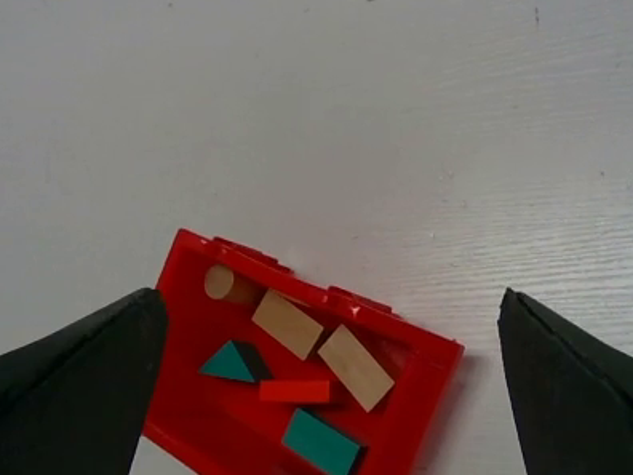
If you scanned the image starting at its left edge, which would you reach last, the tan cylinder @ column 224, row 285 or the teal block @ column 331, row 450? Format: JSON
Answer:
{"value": "the teal block"}
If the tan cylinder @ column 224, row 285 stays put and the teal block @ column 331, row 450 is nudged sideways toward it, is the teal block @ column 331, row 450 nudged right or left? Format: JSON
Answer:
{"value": "left"}
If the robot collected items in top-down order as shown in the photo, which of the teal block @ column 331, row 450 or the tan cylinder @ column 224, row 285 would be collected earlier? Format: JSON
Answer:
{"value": "the tan cylinder"}
